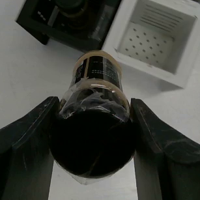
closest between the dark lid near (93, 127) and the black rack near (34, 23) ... the dark lid
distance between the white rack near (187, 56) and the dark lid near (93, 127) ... 21.9 centimetres
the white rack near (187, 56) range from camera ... 30.1 centimetres
